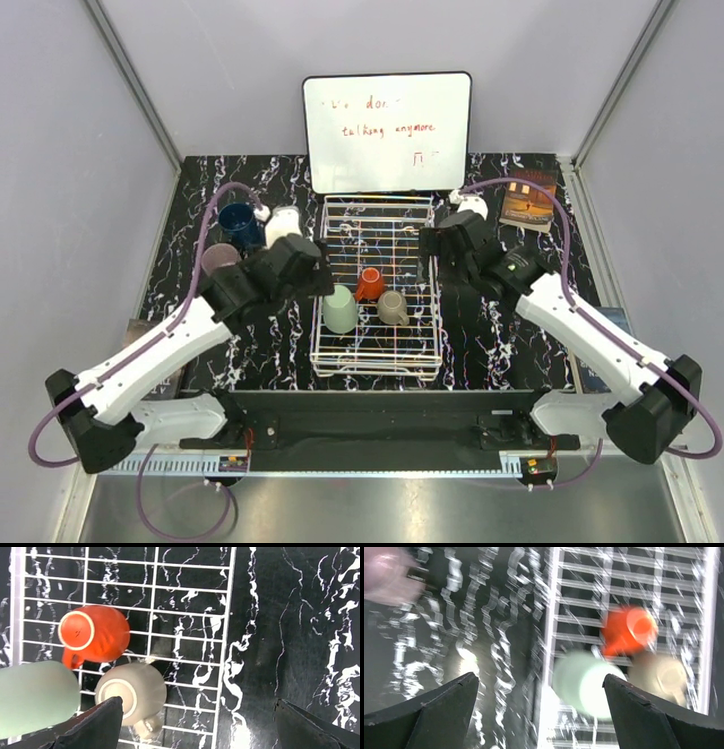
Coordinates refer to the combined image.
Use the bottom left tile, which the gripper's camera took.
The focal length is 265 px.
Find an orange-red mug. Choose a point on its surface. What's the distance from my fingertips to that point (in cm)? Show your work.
Where the fingertips would meet: at (196, 706), depth ≈ 14.9 cm
Orange-red mug: at (95, 635), depth ≈ 25.5 cm
Forward = object depth − fingertip depth = 25.5 − 14.9 = 10.6 cm
Right of the fingertips ≈ -9.9 cm
Down from the fingertips ≈ -5.5 cm
Distance = √(forward² + right² + down²) = √(10.6² + (-9.9)² + (-5.5)²) = 15.5 cm
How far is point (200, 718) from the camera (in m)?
0.344
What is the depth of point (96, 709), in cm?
12.4
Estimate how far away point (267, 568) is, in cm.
31.7
